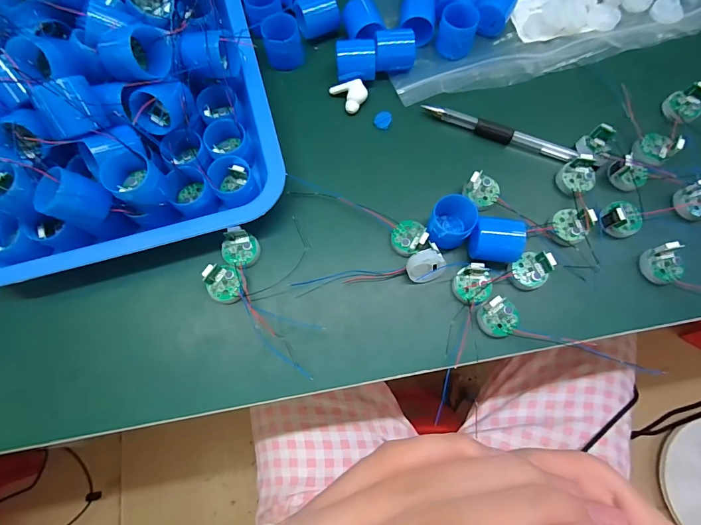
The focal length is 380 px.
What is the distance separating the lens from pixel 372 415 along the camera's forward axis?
18.00 inches

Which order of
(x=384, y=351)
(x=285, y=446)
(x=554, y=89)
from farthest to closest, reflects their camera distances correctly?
(x=285, y=446) > (x=554, y=89) > (x=384, y=351)

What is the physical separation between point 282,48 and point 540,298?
10.93 inches

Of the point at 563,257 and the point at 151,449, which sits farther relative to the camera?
the point at 151,449

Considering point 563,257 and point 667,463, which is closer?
point 563,257

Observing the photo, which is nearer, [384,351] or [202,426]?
[384,351]

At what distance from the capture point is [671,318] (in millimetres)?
262

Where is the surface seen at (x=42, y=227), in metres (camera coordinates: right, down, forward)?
(-0.210, -0.024, 0.257)

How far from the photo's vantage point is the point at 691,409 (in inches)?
15.83

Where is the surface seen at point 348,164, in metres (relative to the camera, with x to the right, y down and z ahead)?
(-0.001, -0.078, 0.298)

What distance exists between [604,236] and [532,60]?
0.161 metres

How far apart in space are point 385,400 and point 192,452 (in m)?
0.765

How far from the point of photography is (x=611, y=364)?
0.457m

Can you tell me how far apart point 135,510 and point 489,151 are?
110.8cm

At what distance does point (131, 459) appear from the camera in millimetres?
916

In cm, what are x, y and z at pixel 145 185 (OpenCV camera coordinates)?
(-12.5, -4.7, 23.0)

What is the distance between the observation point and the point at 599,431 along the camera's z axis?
0.417m

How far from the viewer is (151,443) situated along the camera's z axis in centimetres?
94.7

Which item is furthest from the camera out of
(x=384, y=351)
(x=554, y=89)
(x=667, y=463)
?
(x=667, y=463)

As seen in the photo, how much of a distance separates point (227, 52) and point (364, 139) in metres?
0.120

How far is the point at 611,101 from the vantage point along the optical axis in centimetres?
29.9

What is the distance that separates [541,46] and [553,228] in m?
0.169

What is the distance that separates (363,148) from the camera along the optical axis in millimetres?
300
